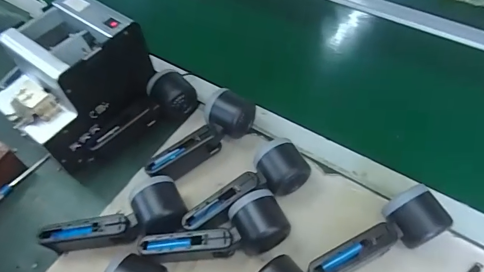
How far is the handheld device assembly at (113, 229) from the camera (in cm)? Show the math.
Endpoints: (39, 243), (173, 180)
Real size: about 17.7 cm
Size in pixels = sqrt((173 - 39)^2 + (243 - 180)^2) = 148 px
Focal length: about 360 px
Depth = focal length * real size / size in pixels = 360 * 17.7 / 148 = 43.1 cm
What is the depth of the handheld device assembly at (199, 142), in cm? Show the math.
Endpoints: (231, 90), (150, 176)
Real size: about 15.9 cm
Size in pixels = sqrt((231 - 150)^2 + (176 - 90)^2) = 118 px
Depth = focal length * real size / size in pixels = 360 * 15.9 / 118 = 48.5 cm
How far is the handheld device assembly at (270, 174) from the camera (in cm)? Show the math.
Endpoints: (185, 229), (288, 139)
Real size: about 16.7 cm
Size in pixels = sqrt((288 - 185)^2 + (229 - 139)^2) = 137 px
Depth = focal length * real size / size in pixels = 360 * 16.7 / 137 = 43.9 cm
